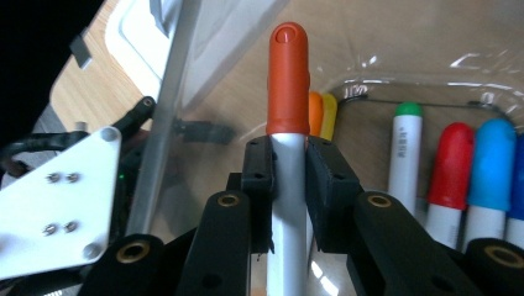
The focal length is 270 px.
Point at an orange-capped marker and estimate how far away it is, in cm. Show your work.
Position in the image: (288, 79)
Endpoints: (268, 78), (309, 78)
Size in pixels = 309 - 268 = 41 px
Actual size ≈ 1.8 cm
Distance from the camera = focal length · actual size / size in pixels = 270 · 1.8 / 41 = 11.9 cm
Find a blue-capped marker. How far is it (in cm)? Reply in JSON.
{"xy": [491, 163], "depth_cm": 13.7}
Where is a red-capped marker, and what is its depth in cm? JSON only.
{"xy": [454, 163], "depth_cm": 14.4}
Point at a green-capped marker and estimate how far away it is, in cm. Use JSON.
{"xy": [407, 151], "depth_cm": 15.6}
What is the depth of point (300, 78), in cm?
11.3
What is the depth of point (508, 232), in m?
0.133
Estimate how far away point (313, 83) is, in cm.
20.6
